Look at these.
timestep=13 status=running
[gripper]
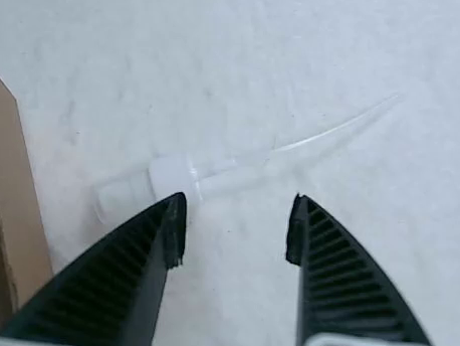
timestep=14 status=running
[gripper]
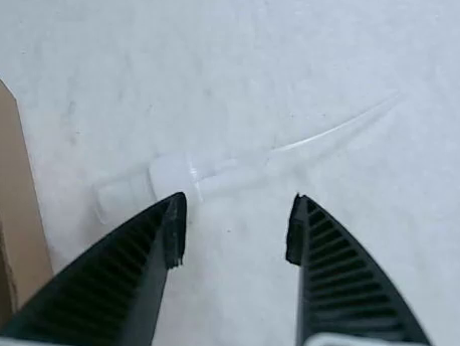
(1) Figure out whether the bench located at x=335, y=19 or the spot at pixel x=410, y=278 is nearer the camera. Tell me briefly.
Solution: It's the spot at pixel x=410, y=278.
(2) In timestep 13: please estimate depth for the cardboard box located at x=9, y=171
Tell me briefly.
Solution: Roughly 175 mm from the viewpoint.
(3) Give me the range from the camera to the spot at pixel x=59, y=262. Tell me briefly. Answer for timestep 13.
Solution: 195 mm or so.
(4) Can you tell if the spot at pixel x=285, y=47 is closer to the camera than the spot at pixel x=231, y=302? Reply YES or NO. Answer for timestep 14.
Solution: NO
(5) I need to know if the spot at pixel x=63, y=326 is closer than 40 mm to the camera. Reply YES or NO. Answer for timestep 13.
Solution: NO
